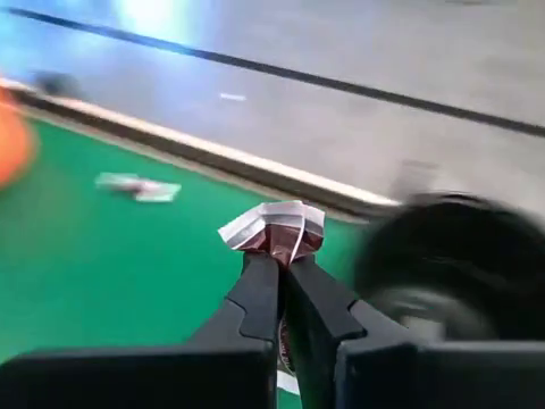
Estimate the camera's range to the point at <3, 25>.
2.53 metres from the camera.
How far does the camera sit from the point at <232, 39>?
About 2.26 metres from the camera.
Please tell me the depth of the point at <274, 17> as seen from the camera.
Roughly 2.38 metres.
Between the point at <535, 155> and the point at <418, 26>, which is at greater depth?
The point at <418, 26> is the farther one.
